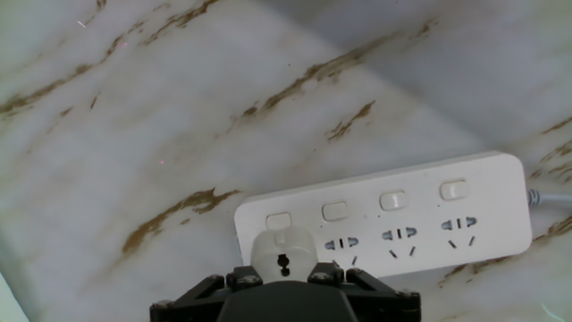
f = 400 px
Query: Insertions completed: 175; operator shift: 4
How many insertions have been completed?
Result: 175 insertions
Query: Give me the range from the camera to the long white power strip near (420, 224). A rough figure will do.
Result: About 282 millimetres.
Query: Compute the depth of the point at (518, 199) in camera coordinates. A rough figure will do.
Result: About 274 millimetres.
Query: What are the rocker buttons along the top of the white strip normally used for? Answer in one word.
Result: Switching
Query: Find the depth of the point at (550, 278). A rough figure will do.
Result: About 320 millimetres.
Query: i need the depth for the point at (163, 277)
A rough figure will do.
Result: About 339 millimetres.
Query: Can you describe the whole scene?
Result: The view looks down on a pale marble-patterned surface with brown veins. A white object with a row of switches and outlets lies across the lower part, with a cable leaving its right end. A black gripper reaches in from the bottom edge, by a rounded white piece.
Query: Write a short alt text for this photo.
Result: A black gripper is at a white plug on a power strip lying on a marble-patterned surface.
